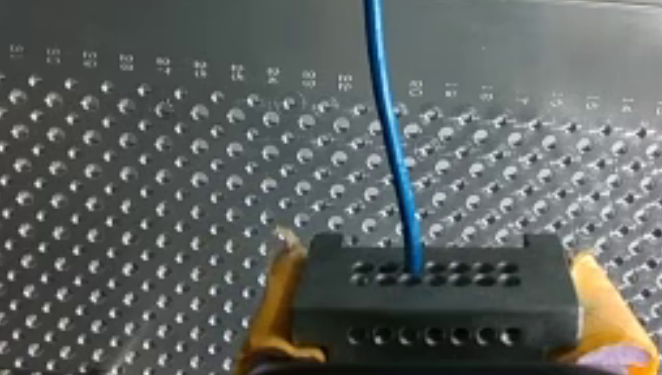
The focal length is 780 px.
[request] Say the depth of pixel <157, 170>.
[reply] 18.4 inches.
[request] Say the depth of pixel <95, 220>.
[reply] 18.9 inches.
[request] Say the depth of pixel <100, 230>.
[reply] 19.0 inches.
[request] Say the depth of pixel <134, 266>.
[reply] 19.3 inches.
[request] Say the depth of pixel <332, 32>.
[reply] 16.9 inches.
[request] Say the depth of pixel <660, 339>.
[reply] 18.5 inches.
